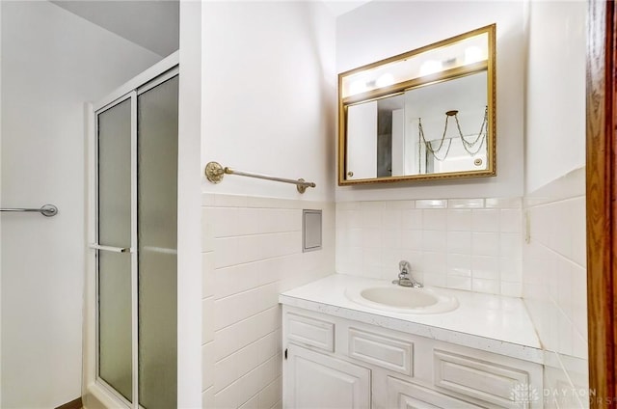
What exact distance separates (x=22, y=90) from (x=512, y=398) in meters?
2.59

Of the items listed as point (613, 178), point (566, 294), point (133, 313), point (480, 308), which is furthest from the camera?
point (133, 313)

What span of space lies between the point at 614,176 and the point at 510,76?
1284mm

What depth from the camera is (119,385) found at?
5.19 feet

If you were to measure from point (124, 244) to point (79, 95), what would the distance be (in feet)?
3.34

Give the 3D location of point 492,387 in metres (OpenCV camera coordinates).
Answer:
(0.58, 0.58, 0.87)

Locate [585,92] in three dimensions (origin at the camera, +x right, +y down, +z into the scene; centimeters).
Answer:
(41, -17, 41)

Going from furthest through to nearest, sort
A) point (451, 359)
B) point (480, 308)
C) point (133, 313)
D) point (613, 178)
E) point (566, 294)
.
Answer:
point (133, 313) > point (480, 308) > point (451, 359) > point (566, 294) > point (613, 178)

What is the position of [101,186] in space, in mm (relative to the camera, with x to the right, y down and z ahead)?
(-1282, -111, 1705)

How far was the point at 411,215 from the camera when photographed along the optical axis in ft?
5.07

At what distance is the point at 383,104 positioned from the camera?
1593mm

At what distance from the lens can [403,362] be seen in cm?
102

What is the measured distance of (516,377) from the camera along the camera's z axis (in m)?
0.84

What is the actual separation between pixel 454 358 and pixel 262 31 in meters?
1.54

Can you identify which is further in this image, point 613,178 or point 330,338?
point 330,338

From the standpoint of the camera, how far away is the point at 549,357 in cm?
72

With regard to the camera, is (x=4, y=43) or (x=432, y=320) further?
(x=4, y=43)

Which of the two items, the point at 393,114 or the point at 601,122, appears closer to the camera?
the point at 601,122

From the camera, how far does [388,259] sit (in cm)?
160

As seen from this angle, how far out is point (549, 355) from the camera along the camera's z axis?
721 millimetres

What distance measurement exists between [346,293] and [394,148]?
0.84 meters

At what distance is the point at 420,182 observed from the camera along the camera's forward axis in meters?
1.51

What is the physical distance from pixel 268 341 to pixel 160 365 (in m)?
0.53
